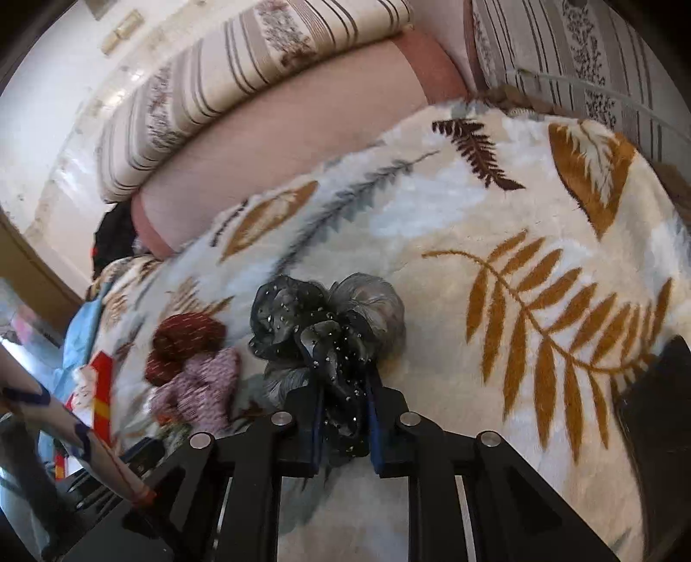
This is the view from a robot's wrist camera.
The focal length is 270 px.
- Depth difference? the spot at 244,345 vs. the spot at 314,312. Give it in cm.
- 8.7 centimetres
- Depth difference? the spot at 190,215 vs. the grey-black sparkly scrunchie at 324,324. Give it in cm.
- 36.2 centimetres
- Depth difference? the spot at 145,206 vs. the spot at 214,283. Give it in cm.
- 17.1 centimetres
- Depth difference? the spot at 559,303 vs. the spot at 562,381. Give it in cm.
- 2.2 centimetres
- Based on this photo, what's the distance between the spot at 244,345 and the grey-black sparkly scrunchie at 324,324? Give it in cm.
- 12.4 centimetres
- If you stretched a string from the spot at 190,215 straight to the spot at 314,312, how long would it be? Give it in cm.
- 50.2 centimetres
